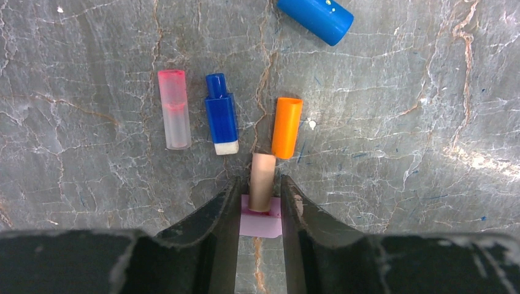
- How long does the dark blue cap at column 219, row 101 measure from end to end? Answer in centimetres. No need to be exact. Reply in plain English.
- The span of the dark blue cap at column 219, row 101 along its longest direction is 3 centimeters.
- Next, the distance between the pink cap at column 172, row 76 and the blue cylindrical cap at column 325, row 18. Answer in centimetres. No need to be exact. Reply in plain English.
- As the crow flies, the pink cap at column 172, row 76 to the blue cylindrical cap at column 325, row 18 is 7 centimeters.
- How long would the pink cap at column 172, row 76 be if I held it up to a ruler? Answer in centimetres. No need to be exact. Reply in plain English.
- The maximum extent of the pink cap at column 172, row 76 is roughly 4 centimeters.
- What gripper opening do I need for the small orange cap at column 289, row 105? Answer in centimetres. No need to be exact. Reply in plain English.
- Side to side, the width of the small orange cap at column 289, row 105 is about 1 centimeter.
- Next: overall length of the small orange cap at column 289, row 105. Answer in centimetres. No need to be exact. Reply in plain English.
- The estimated length of the small orange cap at column 289, row 105 is 3 centimeters.
